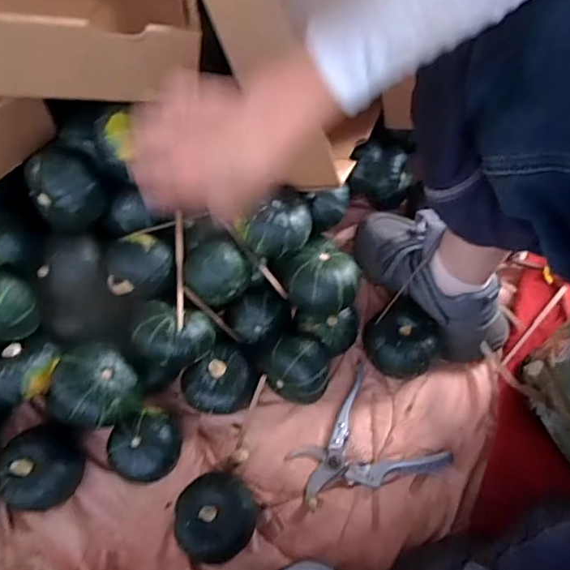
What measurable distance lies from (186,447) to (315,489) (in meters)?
0.171

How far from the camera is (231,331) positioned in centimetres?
63.9

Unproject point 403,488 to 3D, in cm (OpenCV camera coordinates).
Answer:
(14.4, 24.8, 58.3)

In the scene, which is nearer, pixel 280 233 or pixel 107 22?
pixel 280 233

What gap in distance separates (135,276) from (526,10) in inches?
18.77

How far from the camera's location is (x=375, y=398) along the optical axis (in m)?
0.643

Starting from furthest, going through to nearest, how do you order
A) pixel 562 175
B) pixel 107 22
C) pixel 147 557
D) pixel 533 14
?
1. pixel 107 22
2. pixel 147 557
3. pixel 562 175
4. pixel 533 14

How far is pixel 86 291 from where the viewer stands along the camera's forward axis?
1.988ft

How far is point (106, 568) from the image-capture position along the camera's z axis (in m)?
0.545

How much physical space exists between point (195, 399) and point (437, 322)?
331 mm

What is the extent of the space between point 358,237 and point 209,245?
276mm

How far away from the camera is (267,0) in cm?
47.9

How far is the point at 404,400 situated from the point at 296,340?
17.0cm

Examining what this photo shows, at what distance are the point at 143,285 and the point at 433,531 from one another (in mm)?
458

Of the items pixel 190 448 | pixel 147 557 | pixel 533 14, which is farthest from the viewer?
pixel 190 448

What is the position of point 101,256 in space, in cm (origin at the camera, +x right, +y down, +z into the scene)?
(-22.1, -3.4, 58.7)

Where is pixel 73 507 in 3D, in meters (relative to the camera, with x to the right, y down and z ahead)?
(-0.255, 0.269, 0.581)

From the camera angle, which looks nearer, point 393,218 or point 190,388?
point 190,388

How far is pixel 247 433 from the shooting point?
621 mm

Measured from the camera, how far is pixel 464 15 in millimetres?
278

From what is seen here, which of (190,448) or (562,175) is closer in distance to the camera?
(562,175)

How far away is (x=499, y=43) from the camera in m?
0.314

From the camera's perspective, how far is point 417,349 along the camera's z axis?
2.007ft
